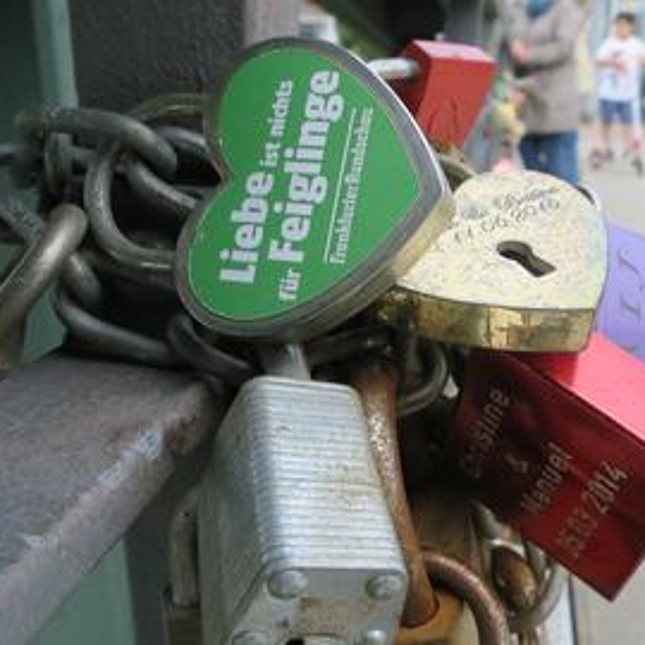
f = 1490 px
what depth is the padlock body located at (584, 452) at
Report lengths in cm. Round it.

The padlock body located at (584, 452) appears at a camera distance of 30 cm.

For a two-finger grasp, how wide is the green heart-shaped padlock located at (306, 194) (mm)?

Edge to edge, the green heart-shaped padlock located at (306, 194) spans 54 mm.

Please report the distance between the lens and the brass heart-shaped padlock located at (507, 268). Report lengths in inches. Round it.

From the lens, the brass heart-shaped padlock located at (507, 268) is about 11 in away.

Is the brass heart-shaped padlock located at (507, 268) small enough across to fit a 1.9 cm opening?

No

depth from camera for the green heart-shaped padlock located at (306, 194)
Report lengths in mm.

The green heart-shaped padlock located at (306, 194) appears at a camera distance of 268 mm.

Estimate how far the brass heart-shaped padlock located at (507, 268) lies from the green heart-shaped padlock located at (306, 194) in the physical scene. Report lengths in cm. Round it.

The estimated distance from the brass heart-shaped padlock located at (507, 268) to the green heart-shaped padlock located at (306, 194) is 4 cm.

